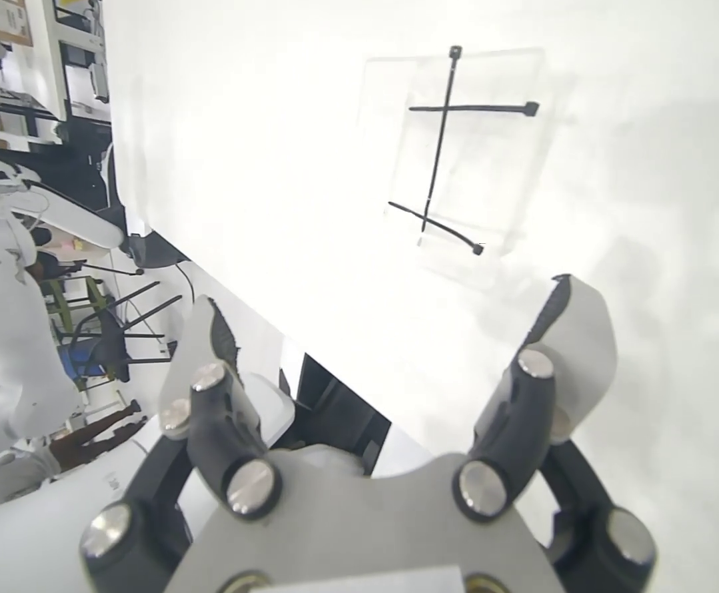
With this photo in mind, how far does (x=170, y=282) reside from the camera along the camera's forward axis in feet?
8.160

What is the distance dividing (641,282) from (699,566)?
140mm

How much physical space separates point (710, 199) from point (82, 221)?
208.9 cm

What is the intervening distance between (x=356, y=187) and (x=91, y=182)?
2712 mm

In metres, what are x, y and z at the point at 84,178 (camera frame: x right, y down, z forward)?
(-1.849, -0.807, 2.085)

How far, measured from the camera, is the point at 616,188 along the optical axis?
13.0cm

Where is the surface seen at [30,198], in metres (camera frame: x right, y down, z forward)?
(-1.433, -0.432, 1.365)

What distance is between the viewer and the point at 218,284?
1947mm

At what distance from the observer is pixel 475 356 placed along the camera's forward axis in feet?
0.634

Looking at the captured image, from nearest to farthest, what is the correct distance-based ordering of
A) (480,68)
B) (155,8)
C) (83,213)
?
1. (480,68)
2. (155,8)
3. (83,213)

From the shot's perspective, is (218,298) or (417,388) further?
(218,298)

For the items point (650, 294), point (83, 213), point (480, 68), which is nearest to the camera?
point (650, 294)

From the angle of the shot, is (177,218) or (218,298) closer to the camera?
(177,218)

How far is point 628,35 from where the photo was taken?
11.7cm

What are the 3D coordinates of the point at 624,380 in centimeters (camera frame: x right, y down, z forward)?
(13.3, 4.2, 14.3)

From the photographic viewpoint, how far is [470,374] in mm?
197

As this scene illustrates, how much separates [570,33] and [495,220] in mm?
91

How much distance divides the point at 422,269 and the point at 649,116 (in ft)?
0.436

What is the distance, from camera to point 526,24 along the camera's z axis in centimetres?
13.9

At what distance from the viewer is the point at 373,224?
0.746ft

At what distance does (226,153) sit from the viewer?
13.51 inches

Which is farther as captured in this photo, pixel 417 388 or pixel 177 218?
pixel 177 218

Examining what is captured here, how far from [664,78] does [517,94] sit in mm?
58
